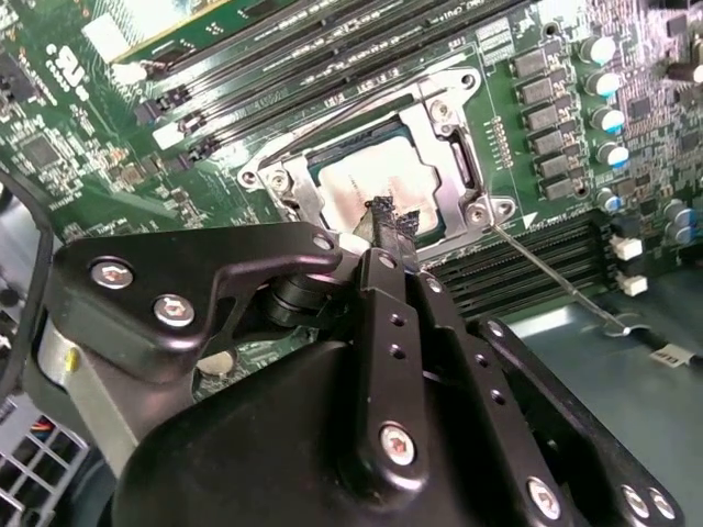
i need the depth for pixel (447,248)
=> 197 mm or so.
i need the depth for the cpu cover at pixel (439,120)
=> 164 mm or so.
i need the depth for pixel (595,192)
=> 183 mm or so.
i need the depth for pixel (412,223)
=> 167 mm or so.
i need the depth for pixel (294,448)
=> 63 mm or so.
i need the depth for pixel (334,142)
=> 169 mm or so.
